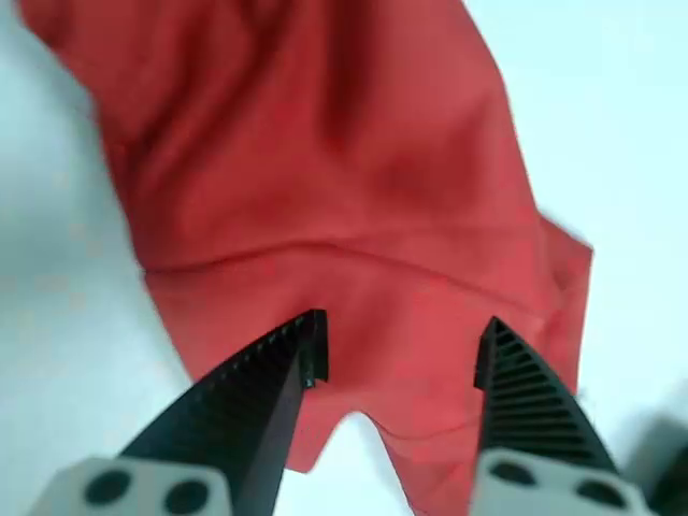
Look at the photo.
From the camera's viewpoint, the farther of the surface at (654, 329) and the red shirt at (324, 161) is the surface at (654, 329).
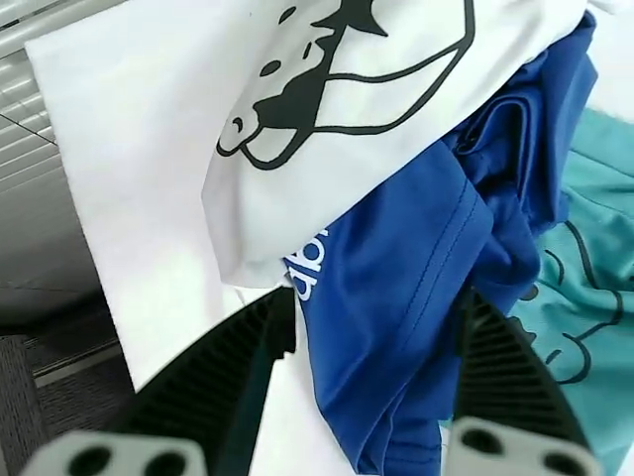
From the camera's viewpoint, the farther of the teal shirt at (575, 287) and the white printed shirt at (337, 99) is the teal shirt.
